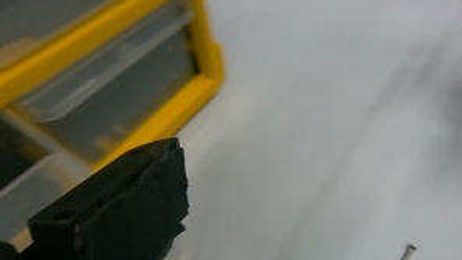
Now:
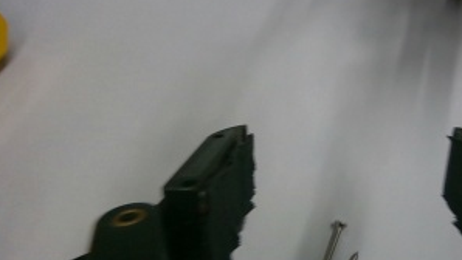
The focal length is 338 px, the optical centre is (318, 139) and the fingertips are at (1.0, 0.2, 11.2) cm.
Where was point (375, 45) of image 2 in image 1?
[453, 127]
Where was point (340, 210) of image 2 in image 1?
[412, 237]
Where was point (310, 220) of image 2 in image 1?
[387, 239]
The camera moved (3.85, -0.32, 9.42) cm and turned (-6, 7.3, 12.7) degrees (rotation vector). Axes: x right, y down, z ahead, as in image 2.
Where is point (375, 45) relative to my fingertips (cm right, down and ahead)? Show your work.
Match in image 1: (453, 127)
Lens distortion: small
Corrected for the turn = (453, 127) rotated by (6, -7.3, -12.7) degrees = (397, 69)
Shift in y = 69 − 45 = 24 px
Pixels from centre = 69 − 139 = -70 px
Depth = (focal length × move down − pixels from centre × move ahead) / shift = (338 × (-0.32) − (-70) × 9.42) / 24 = (-108.16 − (-659.4)) / 24 = 551.24 / 24 = 23.0 cm
Right of the camera = (x − centre x) × depth / focal length = (375 − 318) × 23.0 / 338 = 3.9 cm
Down from the camera = (y − centre y) × depth / focal length = (45 − 139) × 23.0 / 338 = -6.4 cm
From the fingertips = (right, down, depth) − fingertips = (3.9, -6.4, 23.0) − (1.0, 0.2, 11.2) = (2.9, -6.6, 11.8) cm
Would the fingertips close on that exact spot? no
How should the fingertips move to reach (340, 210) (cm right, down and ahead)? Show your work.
Match in image 1: (412, 237)
Lens distortion: small
Corrected for the turn = (412, 237) rotated by (6, -7.3, -12.7) degrees = (380, 181)
Shift in x = 380 − 340 = 40 px
Pixels from centre = 380 − 318 = 62 px
Depth = (focal length × move right − pixels from centre × move ahead) / shift = (338 × 3.85 − 62 × 9.42) / 40 = (1301.3 − 584.04) / 40 = 717.26 / 40 = 17.9 cm
Right of the camera = (x − centre x) × depth / focal length = (340 − 318) × 17.9 / 338 = 1.2 cm
Down from the camera = (y − centre y) × depth / focal length = (210 − 139) × 17.9 / 338 = 3.8 cm
From the fingertips = (right, down, depth) − fingertips = (1.2, 3.8, 17.9) − (1.0, 0.2, 11.2) = (0.2, 3.6, 6.7) cm
Would the fingertips close on that exact spot? no
